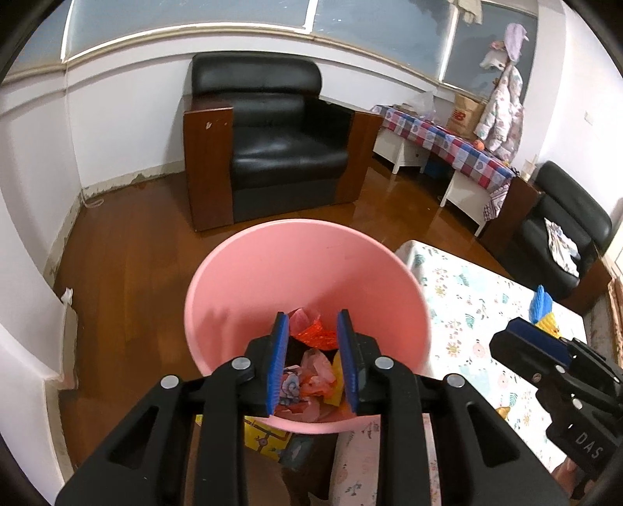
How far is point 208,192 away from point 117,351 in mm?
696

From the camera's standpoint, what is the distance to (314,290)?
33.6 cm

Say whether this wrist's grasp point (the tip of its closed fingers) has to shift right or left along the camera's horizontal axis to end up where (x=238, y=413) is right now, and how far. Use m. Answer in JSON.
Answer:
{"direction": "left", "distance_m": 0.022}

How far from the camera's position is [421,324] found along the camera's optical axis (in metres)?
0.205

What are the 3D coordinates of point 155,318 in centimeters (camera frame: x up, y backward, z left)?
(-20.9, -67.1, 53.2)

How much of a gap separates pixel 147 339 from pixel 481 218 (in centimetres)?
191.3

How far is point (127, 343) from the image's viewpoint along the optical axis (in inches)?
22.71

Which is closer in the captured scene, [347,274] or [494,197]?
[347,274]

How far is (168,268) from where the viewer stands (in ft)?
2.714

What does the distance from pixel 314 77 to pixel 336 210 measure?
0.877 metres

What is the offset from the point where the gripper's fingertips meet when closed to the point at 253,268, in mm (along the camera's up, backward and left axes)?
(21, -145, 69)

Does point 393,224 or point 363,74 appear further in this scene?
point 363,74

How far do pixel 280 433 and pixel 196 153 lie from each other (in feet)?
2.848

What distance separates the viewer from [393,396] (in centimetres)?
6.2

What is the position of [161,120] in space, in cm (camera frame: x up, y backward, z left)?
(83.9, -108.6, 93.6)

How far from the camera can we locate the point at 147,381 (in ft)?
1.700

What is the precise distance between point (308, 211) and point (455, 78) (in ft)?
7.188

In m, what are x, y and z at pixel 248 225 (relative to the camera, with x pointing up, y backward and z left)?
(0.143, -1.074, 0.296)

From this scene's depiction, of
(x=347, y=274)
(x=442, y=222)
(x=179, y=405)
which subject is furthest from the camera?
(x=442, y=222)

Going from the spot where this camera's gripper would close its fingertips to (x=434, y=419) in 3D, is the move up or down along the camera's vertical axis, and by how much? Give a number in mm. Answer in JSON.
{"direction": "down", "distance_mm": 22}

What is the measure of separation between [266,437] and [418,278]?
327 millimetres

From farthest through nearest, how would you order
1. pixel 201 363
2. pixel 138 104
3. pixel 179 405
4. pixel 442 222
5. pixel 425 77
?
pixel 425 77 → pixel 442 222 → pixel 138 104 → pixel 201 363 → pixel 179 405

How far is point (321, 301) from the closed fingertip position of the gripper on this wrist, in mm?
218

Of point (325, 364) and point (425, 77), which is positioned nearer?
point (325, 364)

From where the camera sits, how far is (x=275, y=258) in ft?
0.950

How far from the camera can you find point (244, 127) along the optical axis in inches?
43.35

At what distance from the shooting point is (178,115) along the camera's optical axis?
1.129 m
